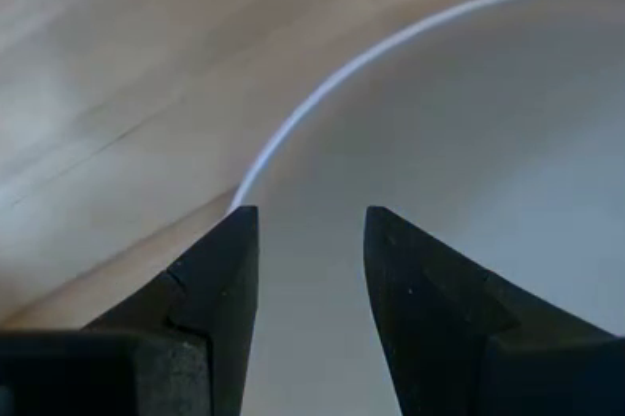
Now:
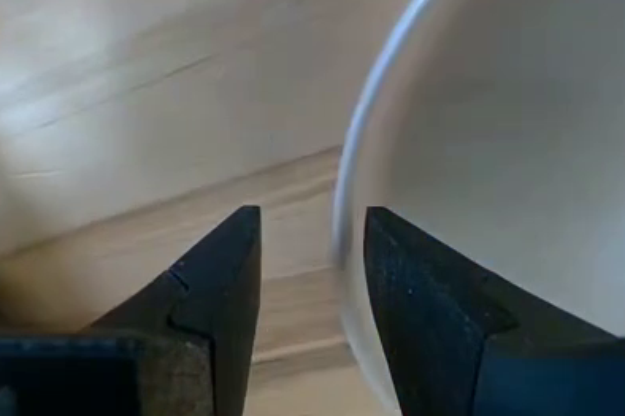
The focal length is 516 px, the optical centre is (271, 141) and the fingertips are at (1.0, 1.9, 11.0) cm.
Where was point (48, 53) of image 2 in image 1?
[7, 143]
